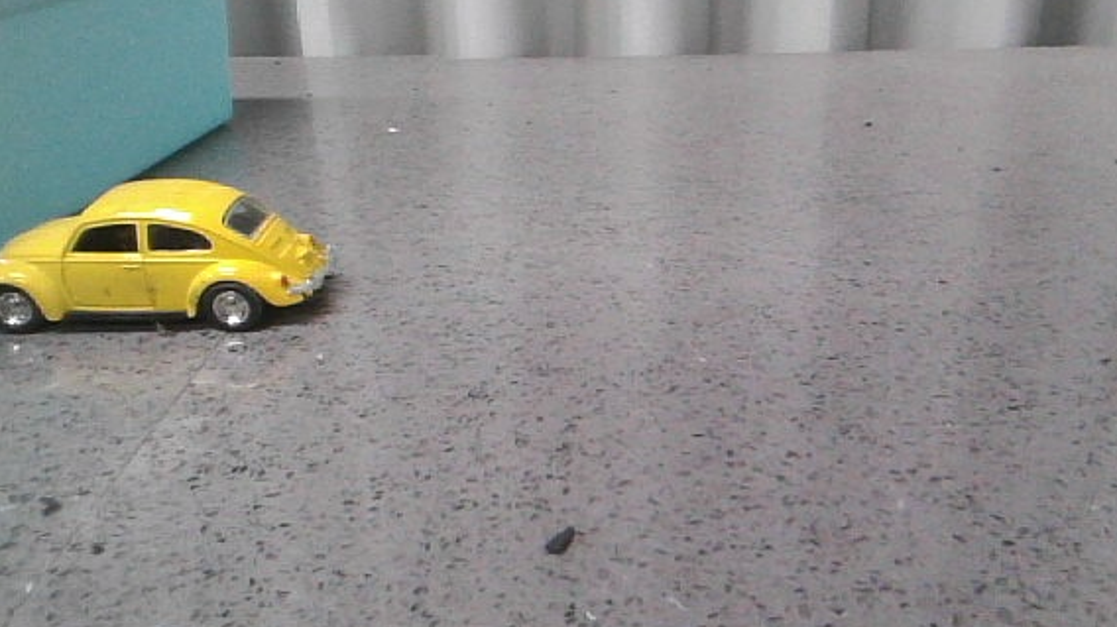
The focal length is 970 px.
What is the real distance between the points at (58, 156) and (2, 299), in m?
0.106
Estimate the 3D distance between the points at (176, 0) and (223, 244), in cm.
23.5
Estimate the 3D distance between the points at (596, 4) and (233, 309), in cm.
54.8
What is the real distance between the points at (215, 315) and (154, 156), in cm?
20.0
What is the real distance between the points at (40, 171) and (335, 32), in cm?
38.0
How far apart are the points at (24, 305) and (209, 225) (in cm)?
6.5
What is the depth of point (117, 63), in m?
0.428
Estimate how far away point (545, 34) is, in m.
0.765
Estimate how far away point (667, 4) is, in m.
0.710
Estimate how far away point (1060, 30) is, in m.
0.783
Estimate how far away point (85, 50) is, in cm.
40.3
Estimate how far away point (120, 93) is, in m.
0.432
